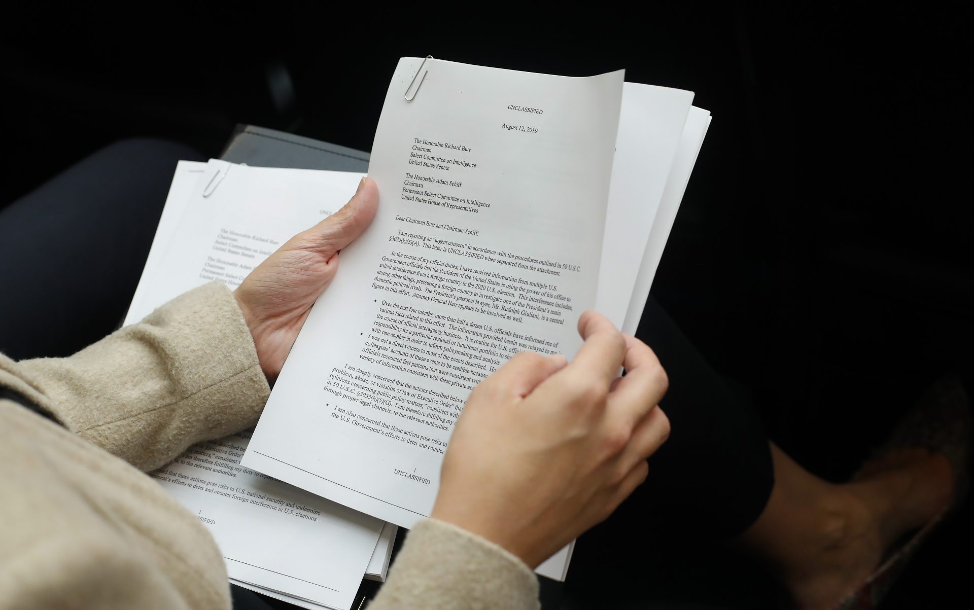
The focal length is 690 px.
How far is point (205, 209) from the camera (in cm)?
51.4
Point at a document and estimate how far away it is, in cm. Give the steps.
Position in the image: (445, 277)
Edges: (320, 491), (562, 79)
Apparent size = √((562 − 320)² + (491 − 79)²) = 478 px
Real size ≈ 28.0 cm
Depth = focal length × real size ÷ apparent size = 690 × 28.0 ÷ 478 = 40.4 cm
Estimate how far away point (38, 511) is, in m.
0.222
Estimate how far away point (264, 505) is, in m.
0.415
